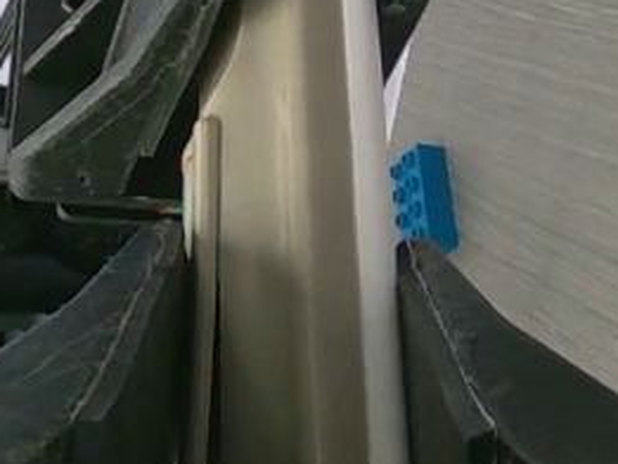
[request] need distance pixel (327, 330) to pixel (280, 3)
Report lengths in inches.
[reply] 1.9 inches
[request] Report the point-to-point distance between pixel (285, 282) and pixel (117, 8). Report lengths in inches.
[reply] 3.1 inches
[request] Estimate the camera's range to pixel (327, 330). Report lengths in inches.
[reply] 4.6 inches
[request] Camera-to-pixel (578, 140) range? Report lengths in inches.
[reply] 19.2 inches
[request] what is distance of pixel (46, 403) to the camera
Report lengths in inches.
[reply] 3.4 inches
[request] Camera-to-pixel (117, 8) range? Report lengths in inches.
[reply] 7.0 inches
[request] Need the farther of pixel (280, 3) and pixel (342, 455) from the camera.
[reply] pixel (280, 3)
